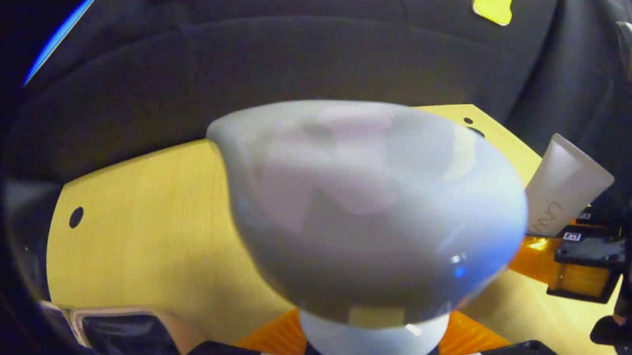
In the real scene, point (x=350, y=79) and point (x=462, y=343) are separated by four hundred forty-nine millimetres, point to point.
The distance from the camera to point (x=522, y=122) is six hundred eighteen millimetres.
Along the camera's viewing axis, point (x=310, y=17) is two hundred ninety-six millimetres out.
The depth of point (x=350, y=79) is four hundred eighteen millimetres.
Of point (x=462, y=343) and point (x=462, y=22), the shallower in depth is point (x=462, y=343).
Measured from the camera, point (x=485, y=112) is six hundred eleven millimetres away.
